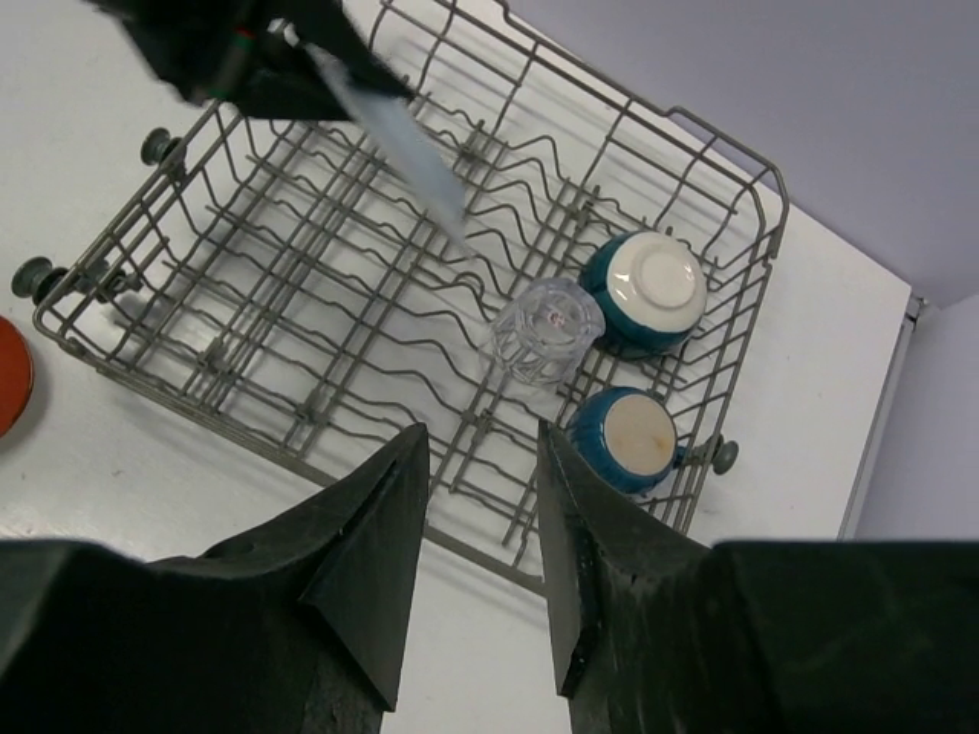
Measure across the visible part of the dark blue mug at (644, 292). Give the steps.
Real span: about 10.8 cm
Edge pixels: (629, 233), (661, 354)
Span in the image = sqrt((661 - 629)^2 + (354 - 233)^2) = 125 px
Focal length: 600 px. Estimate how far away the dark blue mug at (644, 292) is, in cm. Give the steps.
Depth = focal length * real span / span in the image = 600 * 10.8 / 125 = 51.8 cm
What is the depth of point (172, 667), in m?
0.044
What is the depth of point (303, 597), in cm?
6.3
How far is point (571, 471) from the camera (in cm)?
10.9
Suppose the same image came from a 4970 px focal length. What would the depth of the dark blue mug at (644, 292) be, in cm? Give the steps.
Depth = focal length * real span / span in the image = 4970 * 10.8 / 125 = 429.4 cm
